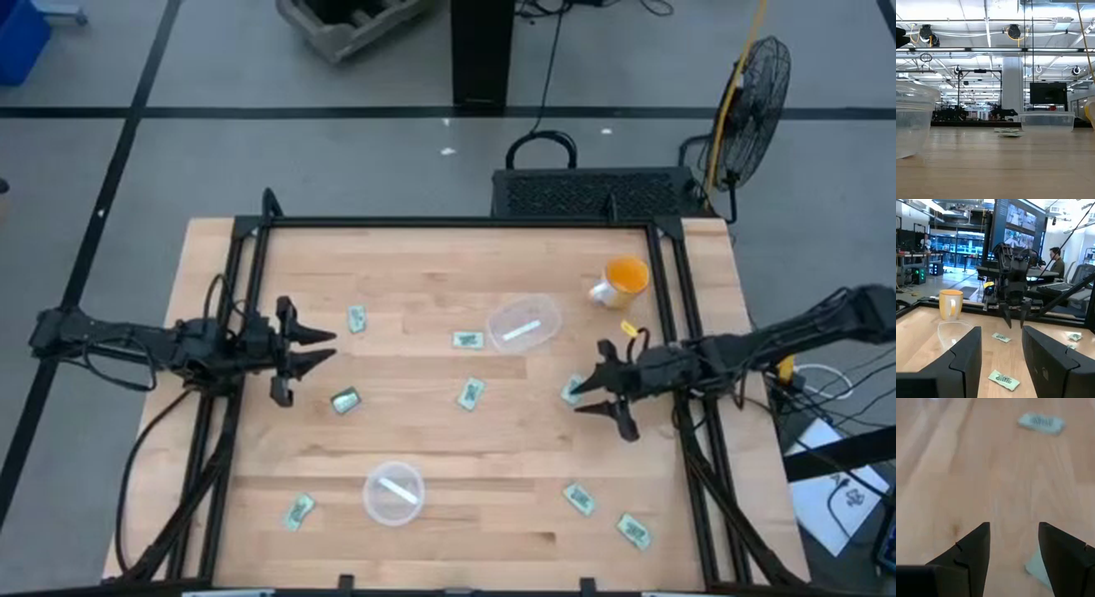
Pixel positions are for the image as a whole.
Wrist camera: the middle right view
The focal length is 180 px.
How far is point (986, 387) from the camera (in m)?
0.347
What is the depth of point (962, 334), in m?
0.548
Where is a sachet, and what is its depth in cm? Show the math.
Location: (1003, 378)
Opposite edges: (990, 373), (1016, 386)
Size in the image = √((1016 - 990)² + (386 - 373)²) = 29 px
Physical size ≈ 5.9 cm
Distance = focal length · physical size / size in the image = 180 · 5.9 / 29 = 36.6 cm
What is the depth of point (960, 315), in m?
0.721
